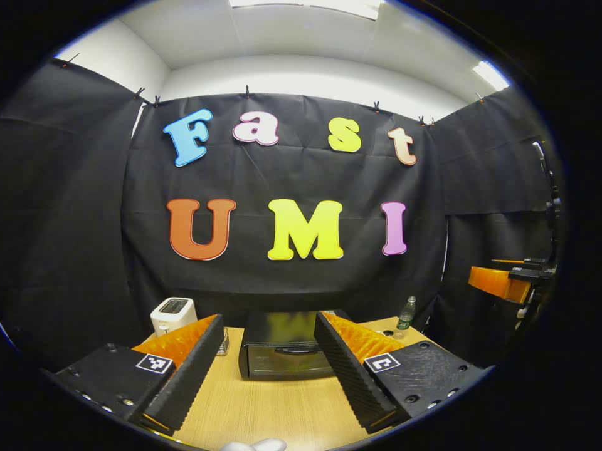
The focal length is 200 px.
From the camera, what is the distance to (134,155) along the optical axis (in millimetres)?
658

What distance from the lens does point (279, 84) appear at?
89.4 cm

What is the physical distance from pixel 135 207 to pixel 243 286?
636mm

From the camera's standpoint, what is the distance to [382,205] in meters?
0.894

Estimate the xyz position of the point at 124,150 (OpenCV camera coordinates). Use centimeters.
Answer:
(-78.4, -41.2, 58.1)

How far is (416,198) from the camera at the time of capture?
0.941 m

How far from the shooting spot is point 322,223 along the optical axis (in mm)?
848

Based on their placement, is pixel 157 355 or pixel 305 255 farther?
pixel 305 255

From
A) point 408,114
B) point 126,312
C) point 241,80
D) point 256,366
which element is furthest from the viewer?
point 408,114

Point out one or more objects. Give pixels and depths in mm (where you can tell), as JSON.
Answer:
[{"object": "electric oven", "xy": [283, 350], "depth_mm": 370}, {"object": "wooden tabletop", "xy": [274, 408]}]

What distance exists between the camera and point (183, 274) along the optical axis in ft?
2.322

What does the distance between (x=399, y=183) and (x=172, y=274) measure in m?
1.192

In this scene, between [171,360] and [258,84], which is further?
[258,84]

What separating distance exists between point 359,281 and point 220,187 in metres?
0.770

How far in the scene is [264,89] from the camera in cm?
87.4

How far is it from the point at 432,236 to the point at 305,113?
0.995 metres

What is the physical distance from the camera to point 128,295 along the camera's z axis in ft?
1.962

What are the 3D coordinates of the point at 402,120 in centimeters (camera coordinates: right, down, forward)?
(67.3, -74.7, 98.7)
